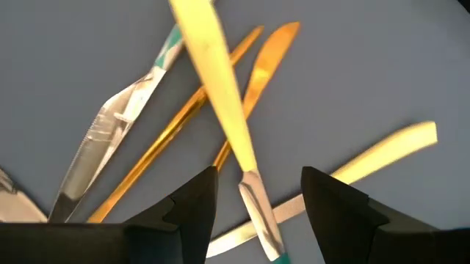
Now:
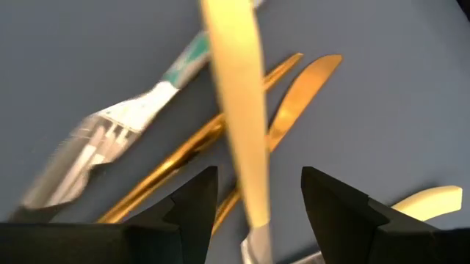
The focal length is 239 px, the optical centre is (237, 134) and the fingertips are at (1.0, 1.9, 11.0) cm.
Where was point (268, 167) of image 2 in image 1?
[248, 128]
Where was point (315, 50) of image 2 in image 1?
[274, 18]
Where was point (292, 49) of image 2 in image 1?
[253, 23]
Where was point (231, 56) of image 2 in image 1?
[200, 45]
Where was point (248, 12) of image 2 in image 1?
[209, 8]
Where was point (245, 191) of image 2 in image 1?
[233, 147]
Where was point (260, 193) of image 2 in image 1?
[245, 149]
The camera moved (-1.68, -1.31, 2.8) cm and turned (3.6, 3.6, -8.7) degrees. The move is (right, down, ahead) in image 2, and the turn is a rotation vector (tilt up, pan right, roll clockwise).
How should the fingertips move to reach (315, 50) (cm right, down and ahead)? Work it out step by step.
In image 1: (274, 18)
Lens distortion: small
Corrected for the turn = (274, 18) rotated by (-3.6, -3.6, 8.7) degrees = (273, 42)
Disparity in x = 273 - 315 = -42 px
Pixels from centre = 273 - 237 = 36 px
Depth = (focal length * move right - pixels from centre * move ahead) / disparity = (239 * (-1.68) - 36 * 2.8) / (-42) = (-401.52 - 100.8) / (-42) = -502.32 / (-42) = 12.0 cm
Right of the camera = (x - centre x) * depth / focal length = (315 - 237) * 12.0 / 239 = 3.9 cm
Down from the camera = (y - centre y) * depth / focal length = (50 - 134) * 12.0 / 239 = -4.2 cm
From the fingertips = (right, down, depth) - fingertips = (3.9, -4.2, 12.0) - (1.0, 1.9, 11.0) = (2.9, -6.1, 1.0) cm
Would closing now pinch that exact spot? no
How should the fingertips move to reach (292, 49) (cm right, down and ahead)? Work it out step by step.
In image 1: (253, 23)
Lens distortion: small
Corrected for the turn = (253, 23) rotated by (-3.6, -3.6, 8.7) degrees = (253, 44)
Disparity in x = 253 - 292 = -39 px
Pixels from centre = 253 - 237 = 16 px
Depth = (focal length * move right - pixels from centre * move ahead) / disparity = (239 * (-1.68) - 16 * 2.8) / (-39) = (-401.52 - 44.8) / (-39) = -446.32 / (-39) = 11.4 cm
Right of the camera = (x - centre x) * depth / focal length = (292 - 237) * 11.4 / 239 = 2.6 cm
Down from the camera = (y - centre y) * depth / focal length = (49 - 134) * 11.4 / 239 = -4.1 cm
From the fingertips = (right, down, depth) - fingertips = (2.6, -4.1, 11.4) - (1.0, 1.9, 11.0) = (1.6, -6.0, 0.4) cm
Would closing now pinch that exact spot? no
